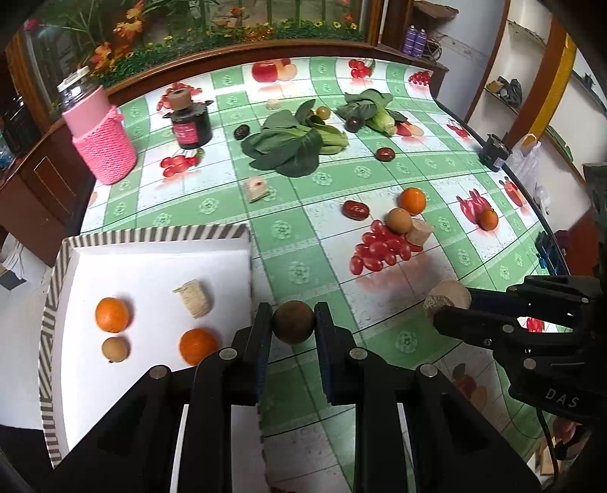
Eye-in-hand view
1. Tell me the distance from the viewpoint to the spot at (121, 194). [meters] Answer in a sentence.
Seen from the camera, the spot at (121, 194) lies at a depth of 0.261 m.
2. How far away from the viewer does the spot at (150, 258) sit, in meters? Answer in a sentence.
In this image, the depth of the spot at (150, 258) is roughly 0.207 m.
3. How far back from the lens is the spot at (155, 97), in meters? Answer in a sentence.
From the viewpoint of this photo, the spot at (155, 97) is 0.320 m away.
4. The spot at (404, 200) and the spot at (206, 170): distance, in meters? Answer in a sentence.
Measured point to point, the spot at (404, 200) and the spot at (206, 170) are 0.246 m apart.
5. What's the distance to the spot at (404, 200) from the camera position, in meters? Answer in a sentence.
The camera is separated from the spot at (404, 200) by 0.239 m.
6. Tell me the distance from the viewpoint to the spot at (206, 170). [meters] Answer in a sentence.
The scene depth at the spot at (206, 170) is 0.278 m.
